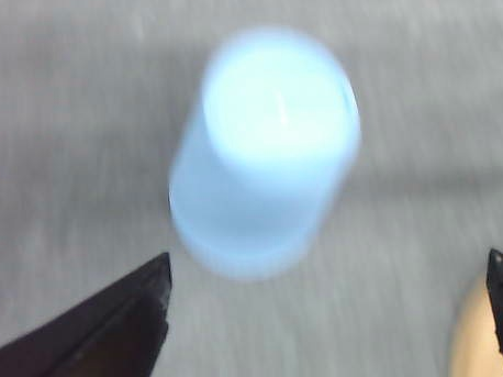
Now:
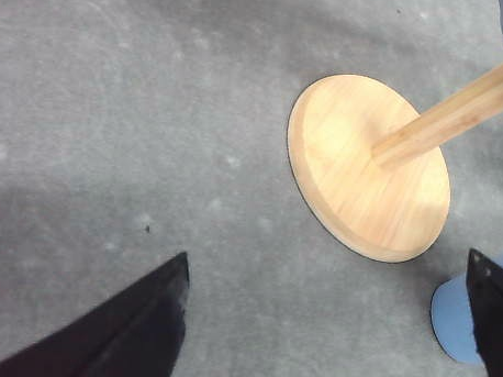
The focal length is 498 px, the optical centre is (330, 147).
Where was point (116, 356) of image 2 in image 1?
on the gripper
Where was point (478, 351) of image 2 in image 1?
on the gripper
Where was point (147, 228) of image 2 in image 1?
out of view
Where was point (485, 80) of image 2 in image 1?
out of view
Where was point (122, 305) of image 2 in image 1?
on the gripper
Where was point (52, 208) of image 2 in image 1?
out of view
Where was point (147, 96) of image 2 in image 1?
out of view
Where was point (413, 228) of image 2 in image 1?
out of view
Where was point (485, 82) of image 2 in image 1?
out of view
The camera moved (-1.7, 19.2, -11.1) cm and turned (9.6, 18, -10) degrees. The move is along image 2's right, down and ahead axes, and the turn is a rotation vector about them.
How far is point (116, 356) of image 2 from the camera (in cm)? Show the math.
Match in image 1: it moves with the camera, so can't triangulate
Estimated depth ~ 8.8 cm
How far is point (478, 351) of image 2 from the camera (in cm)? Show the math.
Match in image 1: it moves with the camera, so can't triangulate
Estimated depth ~ 11.9 cm
